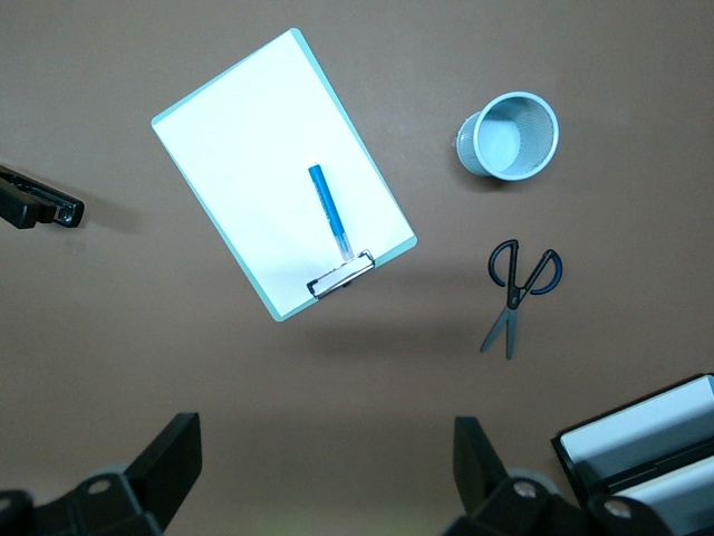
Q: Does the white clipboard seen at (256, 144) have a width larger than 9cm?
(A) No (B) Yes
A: (B) Yes
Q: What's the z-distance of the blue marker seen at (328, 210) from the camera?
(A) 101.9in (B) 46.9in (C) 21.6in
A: (C) 21.6in
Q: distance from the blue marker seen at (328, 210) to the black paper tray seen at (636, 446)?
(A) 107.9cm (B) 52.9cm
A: (B) 52.9cm
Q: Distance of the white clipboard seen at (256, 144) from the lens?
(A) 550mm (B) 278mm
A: (A) 550mm
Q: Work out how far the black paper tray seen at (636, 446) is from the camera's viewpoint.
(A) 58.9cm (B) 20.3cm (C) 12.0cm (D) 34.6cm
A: (A) 58.9cm
